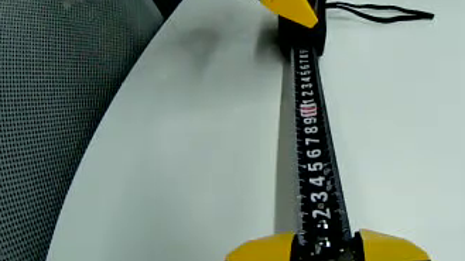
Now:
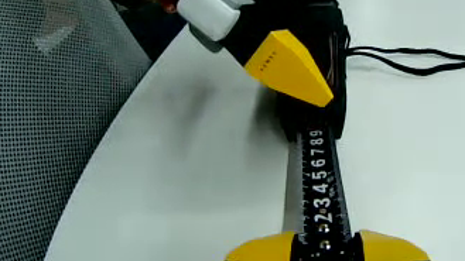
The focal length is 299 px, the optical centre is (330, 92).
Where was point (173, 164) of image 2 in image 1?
[194, 84]
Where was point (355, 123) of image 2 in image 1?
[333, 54]
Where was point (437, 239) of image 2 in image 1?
[395, 124]
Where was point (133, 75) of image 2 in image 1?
[148, 30]
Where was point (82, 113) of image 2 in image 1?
[103, 62]
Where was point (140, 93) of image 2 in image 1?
[158, 41]
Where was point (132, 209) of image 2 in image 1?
[161, 116]
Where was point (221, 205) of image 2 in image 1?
[234, 105]
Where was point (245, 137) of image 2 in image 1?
[250, 64]
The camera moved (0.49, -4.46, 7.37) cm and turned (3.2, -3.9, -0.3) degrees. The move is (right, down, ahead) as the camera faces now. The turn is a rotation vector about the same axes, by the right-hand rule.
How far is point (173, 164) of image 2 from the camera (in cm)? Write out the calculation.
Match in image 1: (194, 84)
Lens distortion: too large to triangulate
Depth ≈ 18.7 cm
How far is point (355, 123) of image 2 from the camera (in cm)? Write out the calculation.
Match in image 1: (333, 54)
Lens distortion: small
Without the rotation = (333, 54) rotated by (-3.2, 3.9, 0.3) degrees = (353, 71)
Shift in y = 71 - 123 = -52 px
Pixels from centre = 71 - 92 = -21 px
Depth = (focal length * move down - pixels from centre * move ahead) / shift = (299 * (-4.46) - (-21) * 7.37) / (-52) = (-1333.54 - (-154.77)) / (-52) = -1178.77 / (-52) = 22.7 cm
